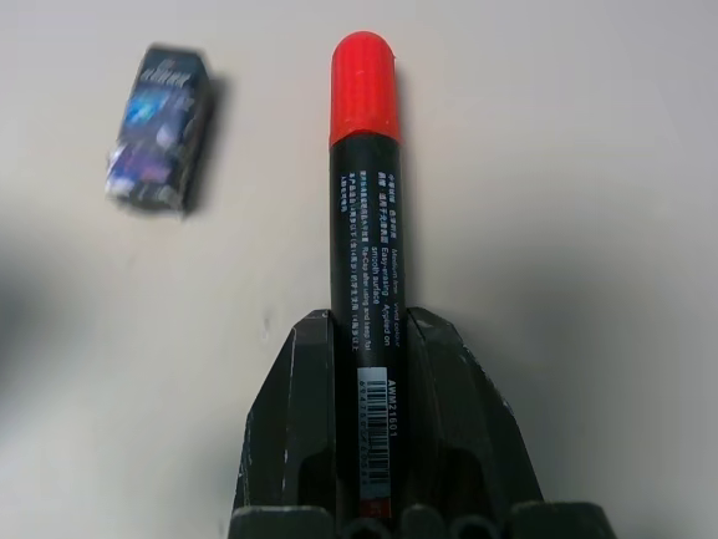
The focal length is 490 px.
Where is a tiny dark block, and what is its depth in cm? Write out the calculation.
Position in the image: (162, 128)
Endpoints: (142, 208), (179, 49)
Span in the image = √((179 − 142)² + (208 − 49)²) = 163 px
Real span ≈ 4.5 cm
Depth = focal length × real span ÷ span in the image = 490 × 4.5 ÷ 163 = 13.5 cm
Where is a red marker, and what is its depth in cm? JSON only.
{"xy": [363, 224], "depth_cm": 11.6}
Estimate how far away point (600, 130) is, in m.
0.141
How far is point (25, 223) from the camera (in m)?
0.137
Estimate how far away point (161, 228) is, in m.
0.136
